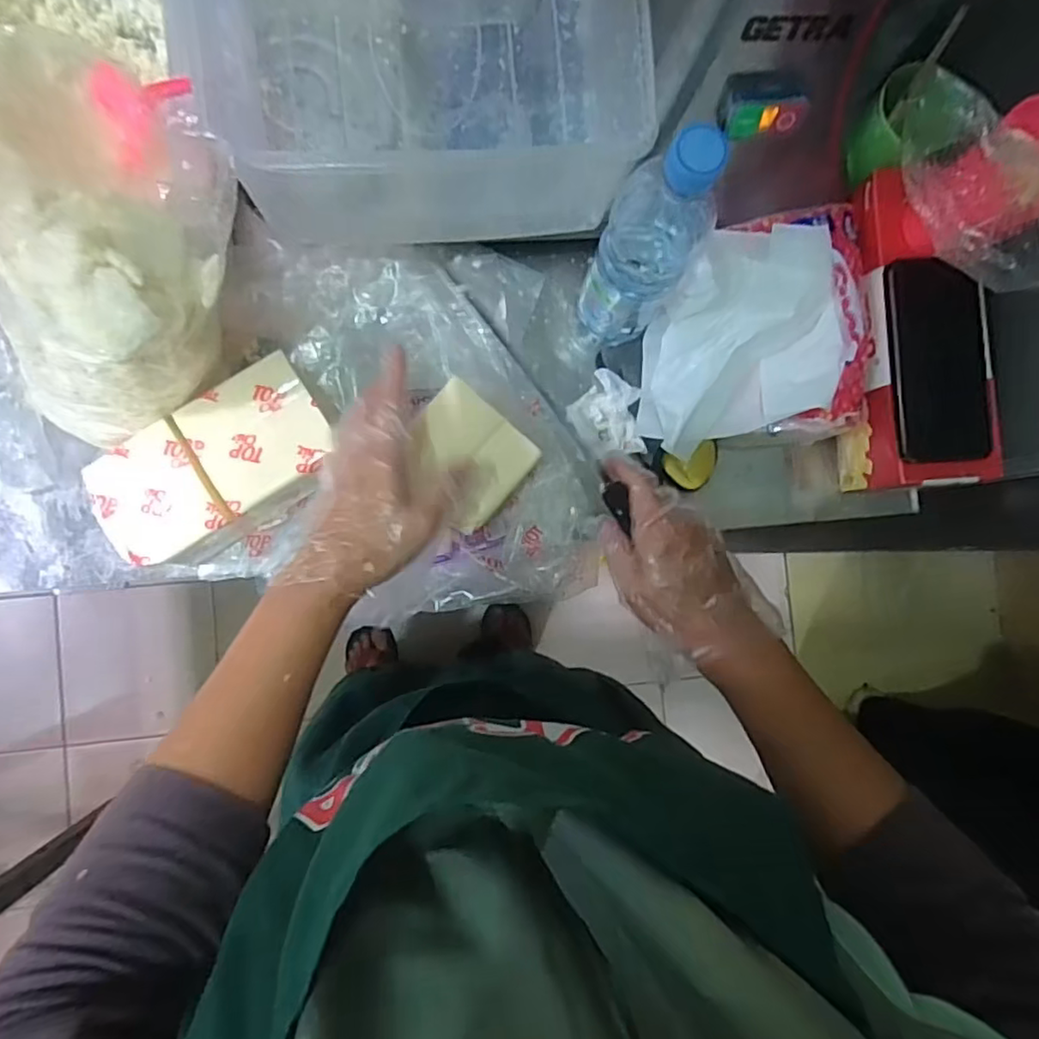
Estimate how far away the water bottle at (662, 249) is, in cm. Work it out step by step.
Opposite edges: (716, 127), (589, 336)
Real size ~ 17.7 cm
Size in the image = sqrt((716 - 589)**2 + (336 - 127)**2) = 245 px
Focal length ~ 620 px
Distance = focal length * real size / size in the image = 620 * 17.7 / 245 = 44.8 cm
